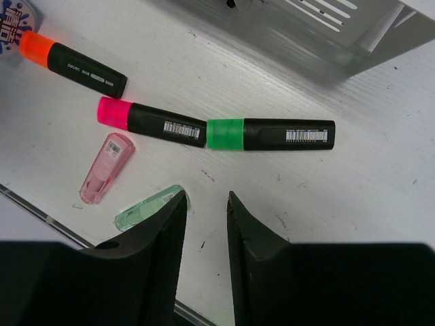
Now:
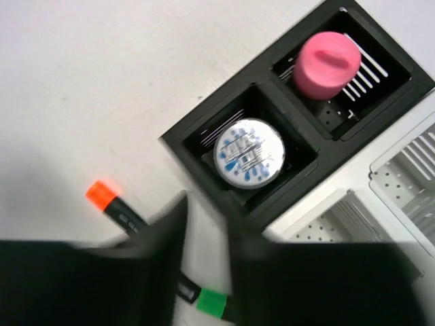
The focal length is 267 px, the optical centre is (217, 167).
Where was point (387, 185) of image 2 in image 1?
out of view
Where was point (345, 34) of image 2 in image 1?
out of view
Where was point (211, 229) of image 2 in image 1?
[193, 40]
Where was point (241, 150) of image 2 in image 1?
out of view
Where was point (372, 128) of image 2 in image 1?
out of view
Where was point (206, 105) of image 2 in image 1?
out of view
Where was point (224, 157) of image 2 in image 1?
out of view
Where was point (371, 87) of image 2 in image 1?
out of view
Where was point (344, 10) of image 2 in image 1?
out of view
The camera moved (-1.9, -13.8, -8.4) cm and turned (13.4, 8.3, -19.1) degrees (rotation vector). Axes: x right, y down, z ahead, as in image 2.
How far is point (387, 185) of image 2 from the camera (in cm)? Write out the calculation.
In image 1: out of view, so can't triangulate
Depth by eye: about 29.5 cm
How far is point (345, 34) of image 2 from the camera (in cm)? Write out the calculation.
In image 1: out of view, so can't triangulate
Depth by eye: about 21.9 cm
